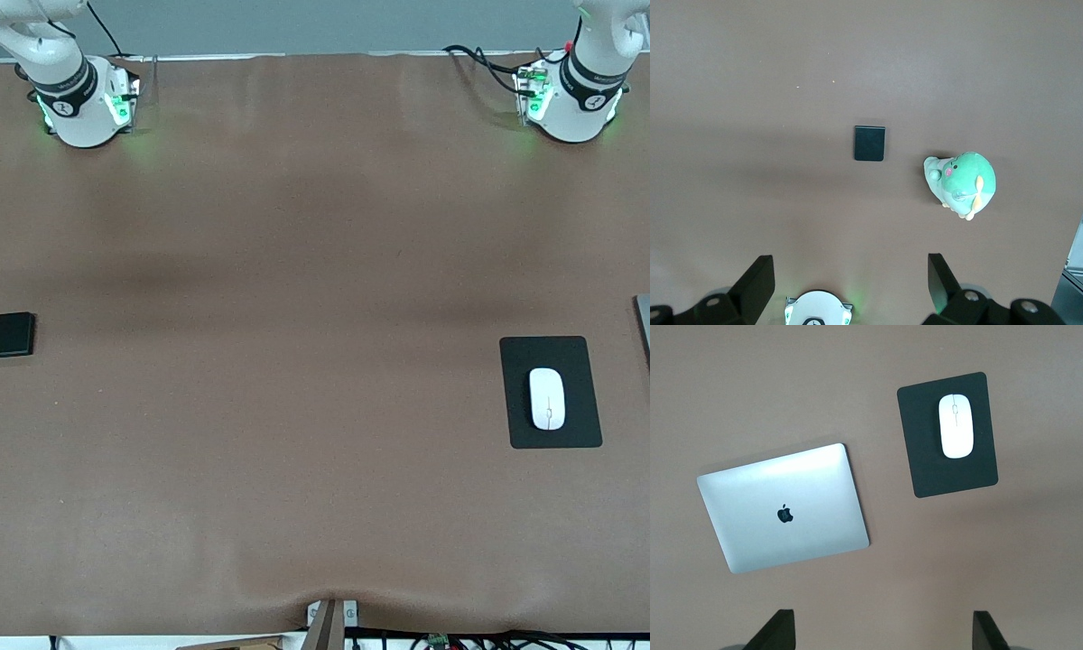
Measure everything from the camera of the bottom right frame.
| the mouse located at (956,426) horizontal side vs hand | right |
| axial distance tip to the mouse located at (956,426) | 16 inches |
